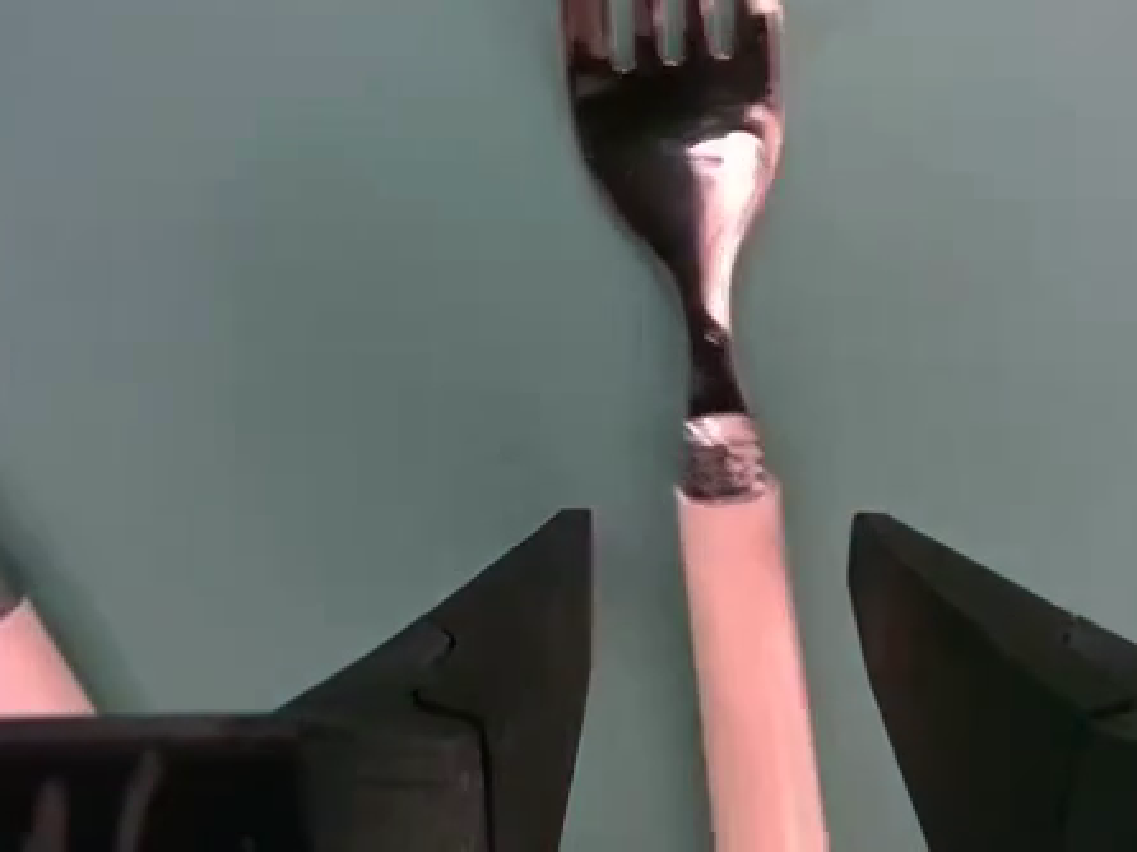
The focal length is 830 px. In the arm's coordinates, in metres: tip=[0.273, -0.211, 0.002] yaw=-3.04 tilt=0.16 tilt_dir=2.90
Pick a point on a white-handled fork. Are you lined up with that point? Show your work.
White-handled fork: at (725, 447)
Spot straight below the gripper: (726, 544)
Offset right in the picture ≈ 0.000 m
Offset up in the picture ≈ 0.013 m
Picture right, in the arm's axes = (cos(yaw), sin(yaw)) = (cos(-3.04), sin(-3.04)) = (-0.995, -0.101)
Picture up, in the arm's axes = (-sin(yaw), cos(yaw)) = (0.101, -0.995)
Move = offset right × picture right + offset up × picture up = 0.000 × (-0.995, -0.101) + 0.013 × (0.101, -0.995) = (0.001, -0.013) m
Goal = tip + move = (0.273, -0.211) + (0.001, -0.013) = (0.274, -0.224) m
Length of the move = √(0.001² + (-0.013)²) = 0.013 m
Lined up (within 0.02 m)? 0.013 < 0.02, so yes
